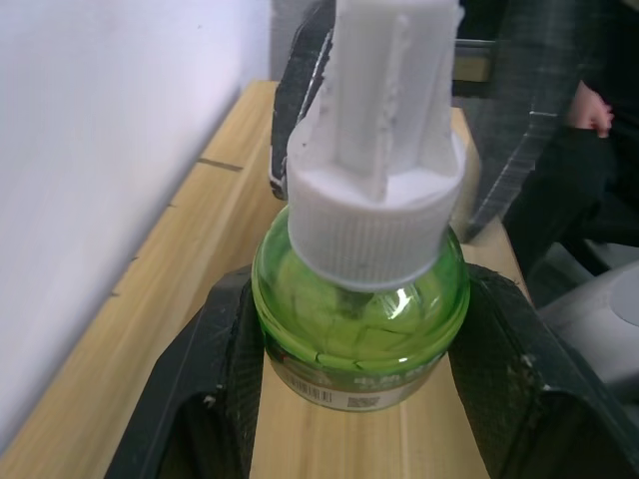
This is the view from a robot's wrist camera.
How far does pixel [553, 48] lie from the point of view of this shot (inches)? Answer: Around 3.0 inches.
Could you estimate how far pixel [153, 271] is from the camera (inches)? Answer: 10.7 inches or so.
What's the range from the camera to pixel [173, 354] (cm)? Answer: 6.3 centimeters or so.
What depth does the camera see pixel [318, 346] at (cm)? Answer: Estimated at 6.7 centimeters.
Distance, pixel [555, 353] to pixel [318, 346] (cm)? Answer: About 3.8 centimeters, straight-line.
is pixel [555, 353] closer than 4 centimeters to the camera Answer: No.
